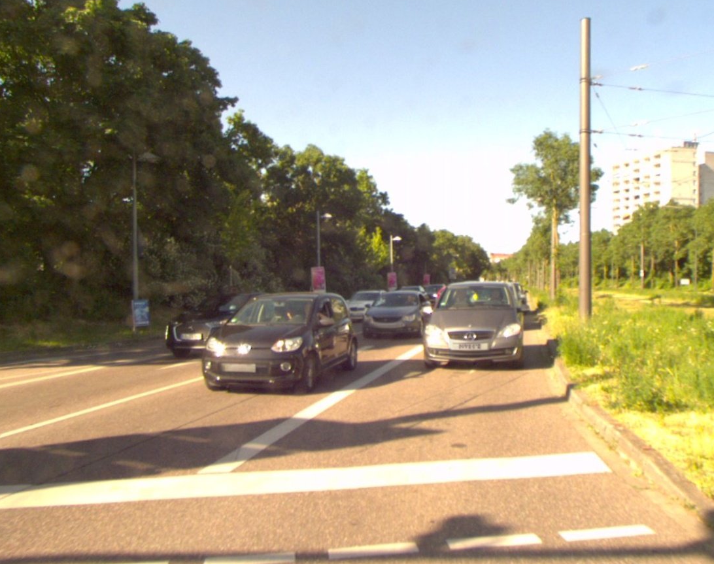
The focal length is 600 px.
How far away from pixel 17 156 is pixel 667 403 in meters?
17.3

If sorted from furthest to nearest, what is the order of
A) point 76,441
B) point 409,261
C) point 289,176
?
point 409,261 > point 289,176 > point 76,441

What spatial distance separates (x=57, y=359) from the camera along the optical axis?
49.8 ft

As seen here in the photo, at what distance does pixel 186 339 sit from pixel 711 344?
10232mm

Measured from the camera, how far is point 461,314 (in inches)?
433

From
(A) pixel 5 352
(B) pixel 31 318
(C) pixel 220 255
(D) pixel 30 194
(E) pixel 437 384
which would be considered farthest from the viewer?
(C) pixel 220 255

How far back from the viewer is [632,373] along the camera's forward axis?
23.6ft

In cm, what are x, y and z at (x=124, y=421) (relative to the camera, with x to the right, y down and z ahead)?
(-296, 177, 751)

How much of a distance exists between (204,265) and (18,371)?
1871cm

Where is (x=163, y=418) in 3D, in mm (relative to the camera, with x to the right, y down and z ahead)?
(-2506, 1768, 7626)

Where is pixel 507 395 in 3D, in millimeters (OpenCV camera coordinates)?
(2133, 1616, 8431)

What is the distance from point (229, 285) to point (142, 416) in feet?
80.9

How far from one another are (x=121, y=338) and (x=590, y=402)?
52.8 ft

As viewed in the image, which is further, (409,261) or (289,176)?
(409,261)

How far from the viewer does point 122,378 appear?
11.5m

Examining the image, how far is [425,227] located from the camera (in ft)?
245

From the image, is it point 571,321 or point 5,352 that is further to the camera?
point 571,321

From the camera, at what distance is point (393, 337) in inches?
724

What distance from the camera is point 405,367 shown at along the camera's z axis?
37.9ft

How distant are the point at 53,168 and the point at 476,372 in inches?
550

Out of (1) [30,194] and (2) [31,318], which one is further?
(2) [31,318]

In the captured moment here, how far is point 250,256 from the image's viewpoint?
31846mm

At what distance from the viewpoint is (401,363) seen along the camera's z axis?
11979 mm
